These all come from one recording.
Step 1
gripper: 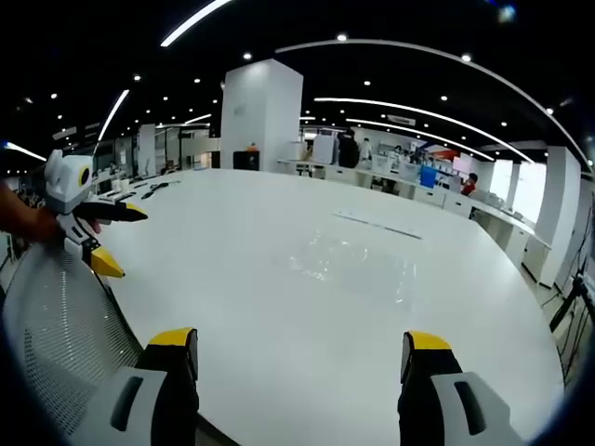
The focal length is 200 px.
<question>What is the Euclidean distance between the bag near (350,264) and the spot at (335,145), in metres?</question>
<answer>2.5 meters</answer>
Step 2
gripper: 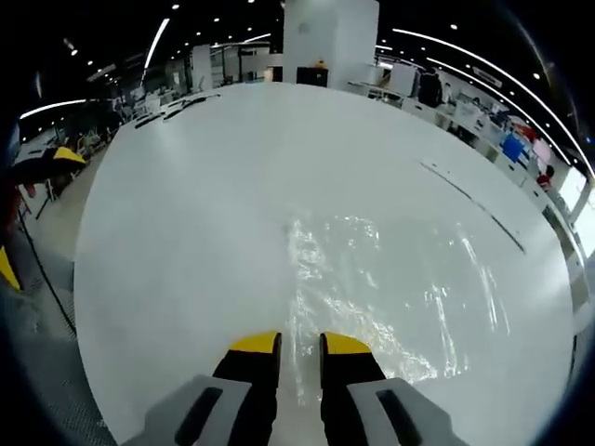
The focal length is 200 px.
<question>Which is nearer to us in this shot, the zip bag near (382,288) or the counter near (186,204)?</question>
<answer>the zip bag</answer>
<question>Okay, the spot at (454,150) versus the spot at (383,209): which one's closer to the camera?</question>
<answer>the spot at (383,209)</answer>
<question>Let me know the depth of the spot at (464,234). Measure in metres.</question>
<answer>0.2 meters</answer>
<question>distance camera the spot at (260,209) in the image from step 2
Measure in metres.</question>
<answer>0.2 meters</answer>
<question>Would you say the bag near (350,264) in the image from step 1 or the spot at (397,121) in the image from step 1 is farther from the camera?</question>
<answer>the spot at (397,121) in the image from step 1</answer>
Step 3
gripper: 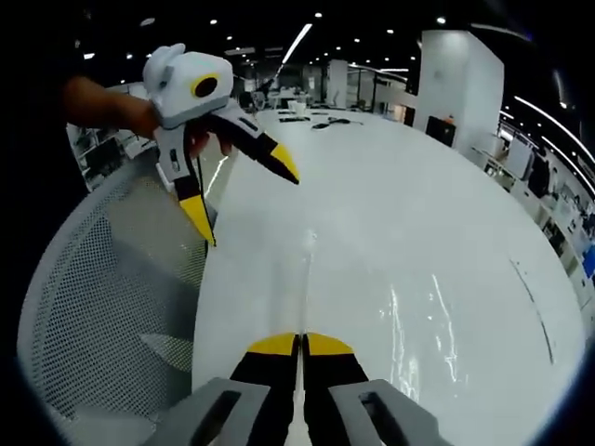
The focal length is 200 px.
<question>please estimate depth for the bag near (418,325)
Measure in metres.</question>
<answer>0.2 meters</answer>
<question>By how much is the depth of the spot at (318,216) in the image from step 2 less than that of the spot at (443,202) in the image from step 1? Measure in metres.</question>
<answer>1.7 meters</answer>
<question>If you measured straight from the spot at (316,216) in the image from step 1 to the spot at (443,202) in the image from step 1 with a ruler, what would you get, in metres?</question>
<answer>2.3 meters</answer>
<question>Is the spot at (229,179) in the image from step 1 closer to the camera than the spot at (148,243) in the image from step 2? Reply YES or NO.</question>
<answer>NO</answer>
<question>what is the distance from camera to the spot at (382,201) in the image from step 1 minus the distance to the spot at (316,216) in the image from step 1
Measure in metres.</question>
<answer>0.3 meters</answer>
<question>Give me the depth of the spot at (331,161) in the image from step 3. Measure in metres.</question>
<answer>0.5 meters</answer>
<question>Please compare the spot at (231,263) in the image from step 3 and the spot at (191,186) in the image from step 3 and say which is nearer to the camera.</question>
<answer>the spot at (191,186) in the image from step 3</answer>
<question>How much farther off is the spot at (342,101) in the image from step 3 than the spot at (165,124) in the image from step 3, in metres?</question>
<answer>4.7 meters</answer>
